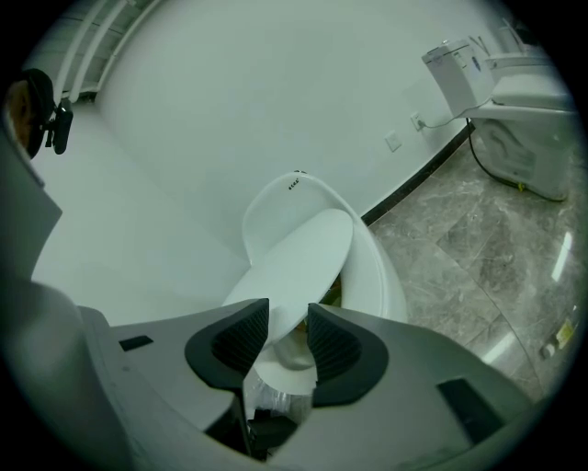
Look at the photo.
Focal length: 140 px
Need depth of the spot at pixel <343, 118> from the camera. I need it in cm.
52.7 centimeters
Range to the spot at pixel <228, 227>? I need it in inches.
34.0 inches
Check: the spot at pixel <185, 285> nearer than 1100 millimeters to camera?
yes
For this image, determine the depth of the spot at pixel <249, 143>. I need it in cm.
61.0 centimeters
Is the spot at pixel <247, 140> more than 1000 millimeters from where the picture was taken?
no
